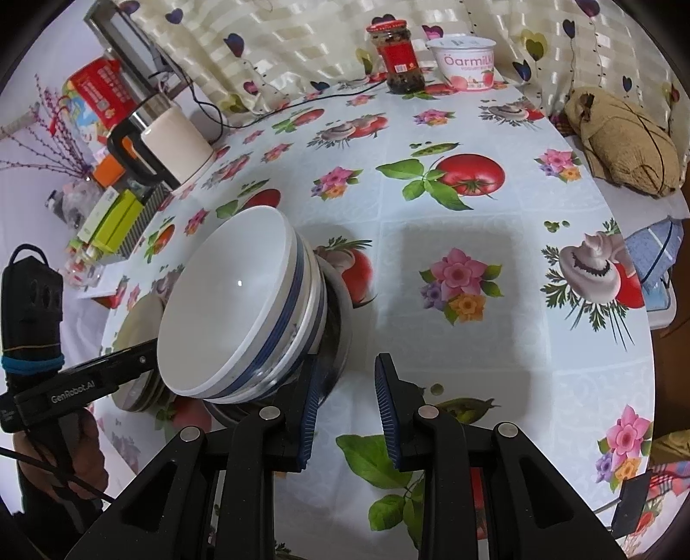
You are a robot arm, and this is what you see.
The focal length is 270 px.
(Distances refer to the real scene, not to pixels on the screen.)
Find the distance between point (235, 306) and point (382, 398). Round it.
Going straight from point (235, 306) to point (382, 398) covers 12 cm.

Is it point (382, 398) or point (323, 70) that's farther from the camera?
In terms of distance to the camera, between point (382, 398) and point (323, 70) the larger belongs to point (323, 70).

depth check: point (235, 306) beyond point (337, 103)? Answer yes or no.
No

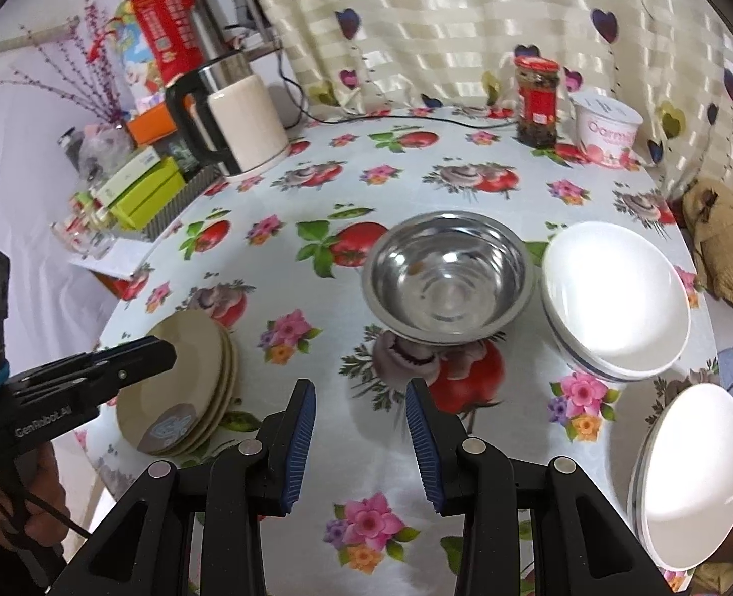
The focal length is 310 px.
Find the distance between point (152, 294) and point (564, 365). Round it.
Going straight from point (152, 294) to point (564, 365) covers 50 cm.

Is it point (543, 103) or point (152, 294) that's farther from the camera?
In terms of distance to the camera, between point (543, 103) and point (152, 294) the larger belongs to point (152, 294).

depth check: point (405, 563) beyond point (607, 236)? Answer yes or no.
No

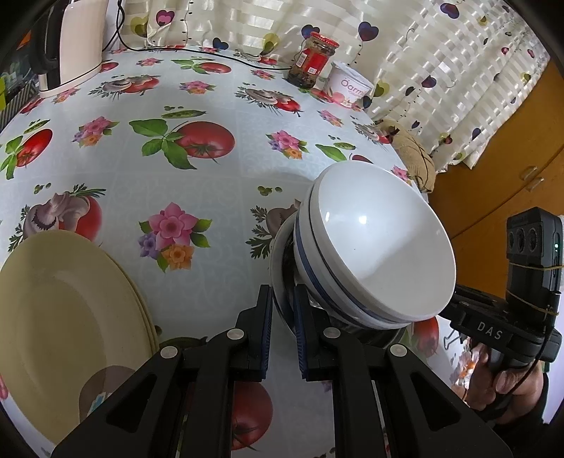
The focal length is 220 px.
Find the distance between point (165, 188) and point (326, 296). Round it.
Going straight from point (165, 188) to point (326, 296) covers 15 cm.

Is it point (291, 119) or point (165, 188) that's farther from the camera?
In terms of distance to the camera, between point (291, 119) and point (165, 188) the larger belongs to point (291, 119).

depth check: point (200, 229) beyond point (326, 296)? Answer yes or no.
Yes

